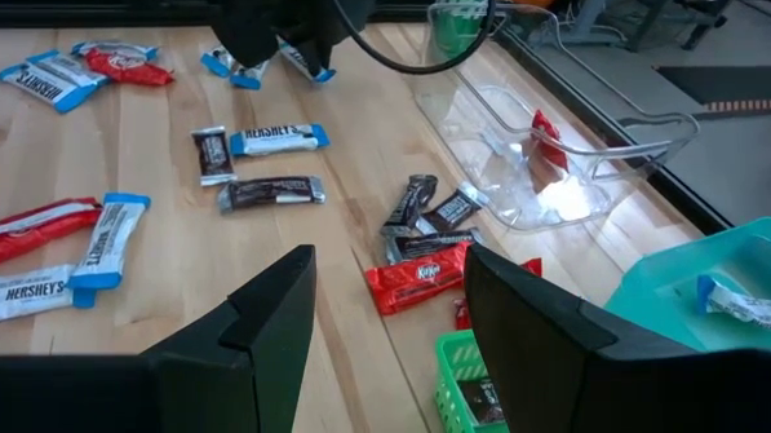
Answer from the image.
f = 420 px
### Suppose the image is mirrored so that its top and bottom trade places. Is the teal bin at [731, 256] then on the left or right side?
right

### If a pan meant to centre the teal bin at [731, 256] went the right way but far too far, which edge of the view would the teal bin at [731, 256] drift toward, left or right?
left

